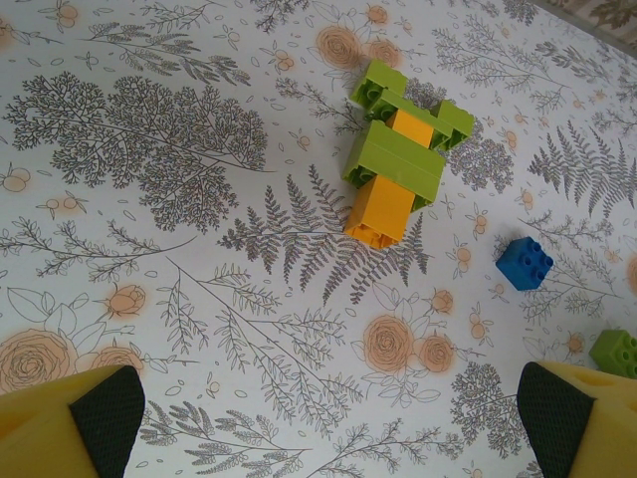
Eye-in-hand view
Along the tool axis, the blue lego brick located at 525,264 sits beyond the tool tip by 20.5 cm.
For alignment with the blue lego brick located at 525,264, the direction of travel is right.
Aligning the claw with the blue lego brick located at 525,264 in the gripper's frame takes 16.3 cm right and 8.3 cm down.
